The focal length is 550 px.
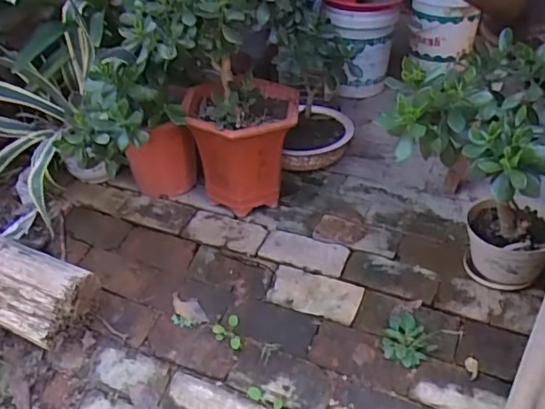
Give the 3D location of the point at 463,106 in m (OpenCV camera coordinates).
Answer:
(0.353, -0.181, 1.019)

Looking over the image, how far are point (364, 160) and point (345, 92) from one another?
0.426m

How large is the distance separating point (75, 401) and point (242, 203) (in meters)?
0.686

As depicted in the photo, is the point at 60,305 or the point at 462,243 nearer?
the point at 60,305

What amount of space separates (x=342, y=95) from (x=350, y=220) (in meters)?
0.753

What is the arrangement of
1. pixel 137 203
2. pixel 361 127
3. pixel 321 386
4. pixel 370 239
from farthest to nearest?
pixel 361 127 → pixel 137 203 → pixel 370 239 → pixel 321 386

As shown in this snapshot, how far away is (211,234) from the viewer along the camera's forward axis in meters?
1.607

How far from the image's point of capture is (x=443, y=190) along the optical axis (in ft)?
5.701

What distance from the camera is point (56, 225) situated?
5.738 ft

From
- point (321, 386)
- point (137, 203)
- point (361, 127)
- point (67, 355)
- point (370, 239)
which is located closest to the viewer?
point (321, 386)

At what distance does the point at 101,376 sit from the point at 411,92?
975mm

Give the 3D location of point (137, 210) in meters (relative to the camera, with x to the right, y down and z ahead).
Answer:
(-0.420, 0.018, 1.713)

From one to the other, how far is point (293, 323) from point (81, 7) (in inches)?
45.89

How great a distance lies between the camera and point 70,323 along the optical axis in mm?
1352

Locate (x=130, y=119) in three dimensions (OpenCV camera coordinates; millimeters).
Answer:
(-345, -206, 1336)

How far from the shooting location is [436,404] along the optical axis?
3.919ft

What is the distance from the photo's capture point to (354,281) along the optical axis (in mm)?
1422

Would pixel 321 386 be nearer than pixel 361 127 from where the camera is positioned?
Yes

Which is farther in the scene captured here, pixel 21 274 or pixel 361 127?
pixel 361 127

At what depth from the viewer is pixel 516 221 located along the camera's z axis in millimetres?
1295

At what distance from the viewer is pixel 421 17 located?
2.279 m

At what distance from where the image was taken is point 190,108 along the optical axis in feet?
5.338

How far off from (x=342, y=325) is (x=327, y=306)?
6.4cm
